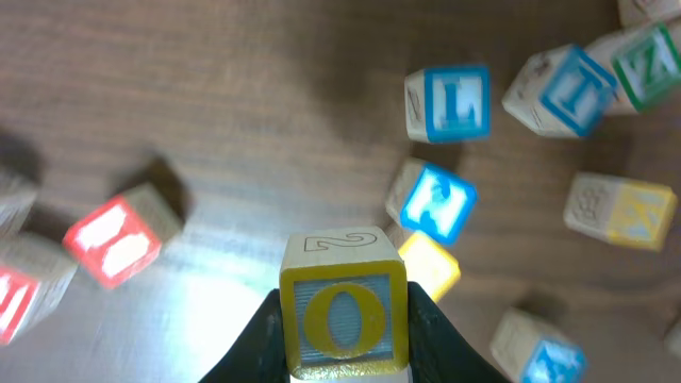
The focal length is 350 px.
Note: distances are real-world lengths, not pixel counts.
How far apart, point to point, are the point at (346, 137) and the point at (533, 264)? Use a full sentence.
distance from the point at (346, 137) to the point at (533, 264) is roughly 138 mm
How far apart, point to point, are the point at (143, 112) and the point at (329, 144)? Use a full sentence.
distance from the point at (143, 112) to the point at (329, 144) is roughly 94 mm
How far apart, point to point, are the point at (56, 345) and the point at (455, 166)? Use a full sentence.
distance from the point at (56, 345) to the point at (455, 166) is roughly 240 mm
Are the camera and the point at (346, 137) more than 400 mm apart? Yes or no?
No.
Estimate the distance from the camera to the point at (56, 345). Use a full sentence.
In camera coordinates, the point at (56, 345) has a depth of 187 mm.
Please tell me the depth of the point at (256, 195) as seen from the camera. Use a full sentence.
The distance from the camera to the point at (256, 195) is 183 mm.
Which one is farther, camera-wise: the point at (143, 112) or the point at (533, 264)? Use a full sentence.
Between the point at (143, 112) and the point at (533, 264), the more distant from the lens is the point at (533, 264).
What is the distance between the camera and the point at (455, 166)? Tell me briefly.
The camera depth at the point at (455, 166) is 191 mm.
